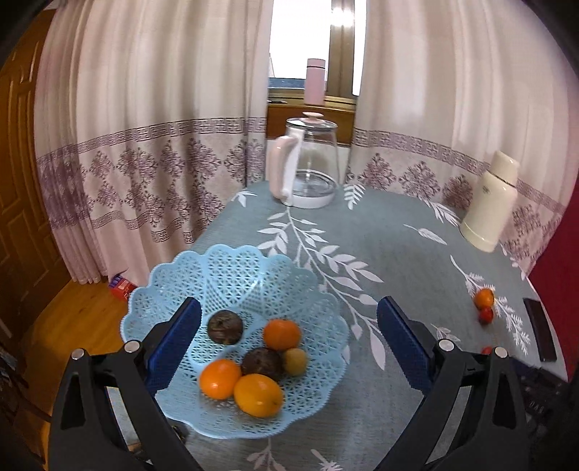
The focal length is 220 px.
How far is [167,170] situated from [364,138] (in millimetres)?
654

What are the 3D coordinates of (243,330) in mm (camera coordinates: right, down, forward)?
(-50, 106, 234)

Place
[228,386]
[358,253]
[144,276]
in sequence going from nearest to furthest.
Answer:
[228,386]
[358,253]
[144,276]

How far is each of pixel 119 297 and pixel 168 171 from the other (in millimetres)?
890

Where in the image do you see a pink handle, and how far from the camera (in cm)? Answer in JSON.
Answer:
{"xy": [282, 164], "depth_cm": 41.5}

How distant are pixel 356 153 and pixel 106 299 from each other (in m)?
1.512

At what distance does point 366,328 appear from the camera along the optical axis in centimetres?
25.0

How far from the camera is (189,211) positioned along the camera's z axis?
29.45 inches

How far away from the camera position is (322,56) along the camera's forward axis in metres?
0.604

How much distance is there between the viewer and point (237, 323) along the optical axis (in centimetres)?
21.7

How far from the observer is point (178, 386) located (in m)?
0.150

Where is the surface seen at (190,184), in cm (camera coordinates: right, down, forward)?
(-33.8, -18.5, 70.9)

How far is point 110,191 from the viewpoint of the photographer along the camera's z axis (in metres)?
0.826

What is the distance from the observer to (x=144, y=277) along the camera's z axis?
1024mm

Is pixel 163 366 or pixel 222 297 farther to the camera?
pixel 222 297

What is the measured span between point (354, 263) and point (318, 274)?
0.068 metres

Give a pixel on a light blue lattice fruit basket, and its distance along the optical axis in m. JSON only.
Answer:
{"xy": [232, 268], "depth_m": 0.273}

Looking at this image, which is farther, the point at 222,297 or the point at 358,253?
the point at 358,253

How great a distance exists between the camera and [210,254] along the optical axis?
0.867 ft

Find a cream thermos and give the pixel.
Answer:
(489,203)
